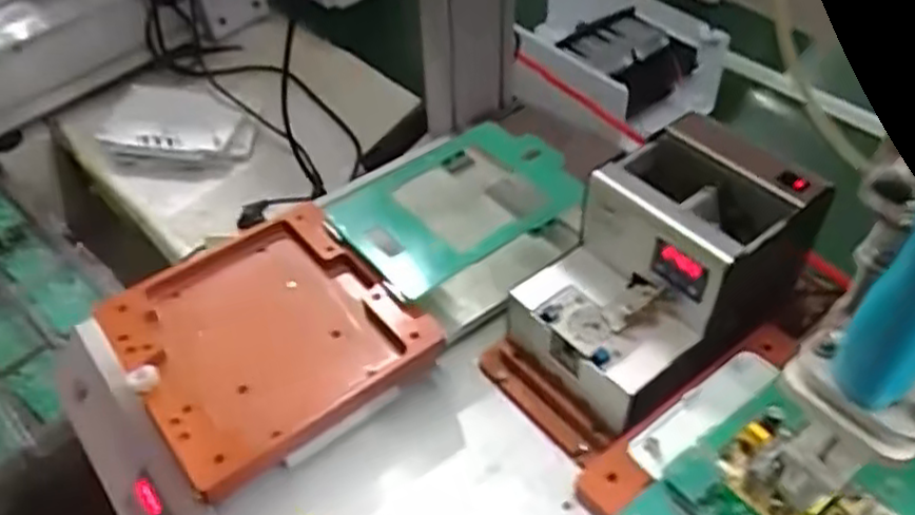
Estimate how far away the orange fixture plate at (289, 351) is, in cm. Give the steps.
Endpoints: (190, 481), (434, 318)
Physical size ≈ 22.2 cm
Size in the image = √((434 − 190)² + (481 − 318)²) = 293 px
Focal length ≈ 760 px
Distance = focal length × physical size ÷ size in the image = 760 × 22.2 ÷ 293 = 57.6 cm
